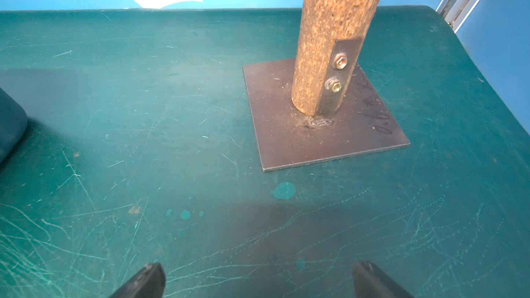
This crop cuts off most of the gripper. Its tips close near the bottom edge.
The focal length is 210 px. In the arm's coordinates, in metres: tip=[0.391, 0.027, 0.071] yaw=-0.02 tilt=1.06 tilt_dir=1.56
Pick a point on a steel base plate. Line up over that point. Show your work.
Steel base plate: pixel (278, 130)
Going straight down, the gripper lands at: (256, 291)
Offset right in the image ≈ 0.023 m
Offset up in the image ≈ 0.136 m
Image right, in the arm's axes = (cos(yaw), sin(yaw)) = (cos(-0.02), sin(-0.02)) = (1.000, -0.020)
Image up, in the arm's axes = (-sin(yaw), cos(yaw)) = (0.020, 1.000)
Move = offset right × image right + offset up × image up = 0.023 × (1.000, -0.020) + 0.136 × (0.020, 1.000) = (0.026, 0.136) m
Goal = tip + move = (0.391, 0.027) + (0.026, 0.136) = (0.417, 0.163) m
Distance to move = √(0.026² + 0.136²) = 0.138 m
Lined up to begin with (within 0.02 m)? 0.138 ≥ 0.02, so no
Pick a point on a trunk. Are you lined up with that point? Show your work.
Trunk: pixel (325, 51)
Going straight down, the gripper lands at: (256, 291)
Offset right in the image ≈ 0.056 m
Offset up in the image ≈ 0.148 m
Image right, in the arm's axes = (cos(yaw), sin(yaw)) = (cos(-0.02), sin(-0.02)) = (1.000, -0.020)
Image up, in the arm's axes = (-sin(yaw), cos(yaw)) = (0.020, 1.000)
Move = offset right × image right + offset up × image up = 0.056 × (1.000, -0.020) + 0.148 × (0.020, 1.000) = (0.059, 0.147) m
Goal = tip + move = (0.391, 0.027) + (0.059, 0.147) = (0.450, 0.174) m
Distance to move = √(0.059² + 0.147²) = 0.158 m
Lined up (within 0.02 m)? 0.158 ≥ 0.02, so no
